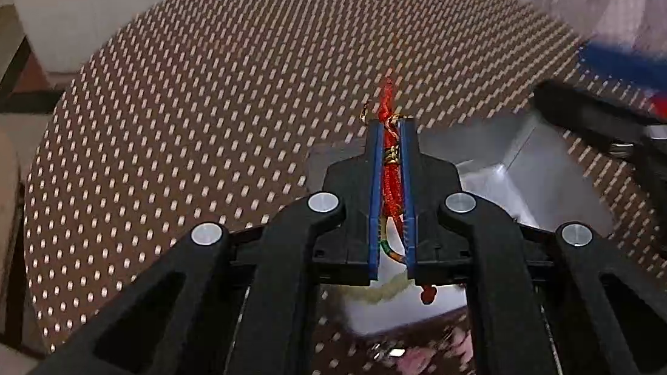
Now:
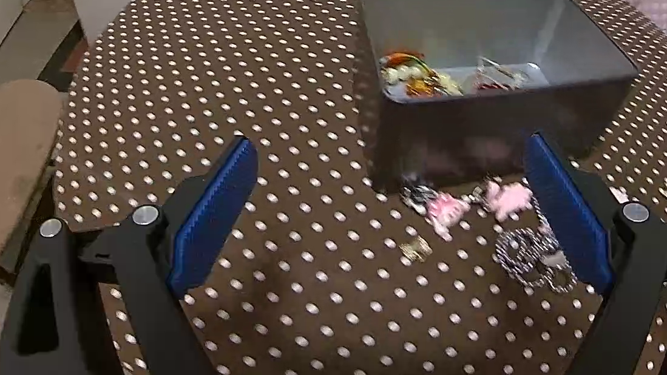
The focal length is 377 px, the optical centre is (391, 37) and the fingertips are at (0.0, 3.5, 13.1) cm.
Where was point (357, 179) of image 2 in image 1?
[328, 337]
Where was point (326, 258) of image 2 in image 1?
out of view
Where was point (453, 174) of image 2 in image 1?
[419, 330]
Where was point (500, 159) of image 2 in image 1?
[462, 312]
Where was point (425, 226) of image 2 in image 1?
out of view
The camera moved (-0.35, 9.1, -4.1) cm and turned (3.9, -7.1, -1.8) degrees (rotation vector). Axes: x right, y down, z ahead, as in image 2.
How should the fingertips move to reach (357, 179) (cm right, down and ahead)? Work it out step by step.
Match in image 1: (328, 337)
Lens distortion: too large to triangulate
Estimated depth: about 18.0 cm
Right of the camera: about -1.7 cm
Down from the camera: about 7.1 cm
From the fingertips = (right, down, depth) - fingertips = (-1.7, 7.1, 18.0) - (0.0, 3.5, 13.1) = (-1.7, 3.6, 4.9) cm
If I closed now, would that point be between the fingertips? no
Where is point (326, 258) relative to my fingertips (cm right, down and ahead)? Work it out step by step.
Match in image 1: out of view, so can't triangulate
Estimated depth: about 14.2 cm
Right of the camera: about -2.8 cm
Down from the camera: about 9.7 cm
From the fingertips = (right, down, depth) - fingertips = (-2.8, 9.7, 14.2) - (0.0, 3.5, 13.1) = (-2.8, 6.2, 1.1) cm
If I closed now, would that point be between the fingertips? no
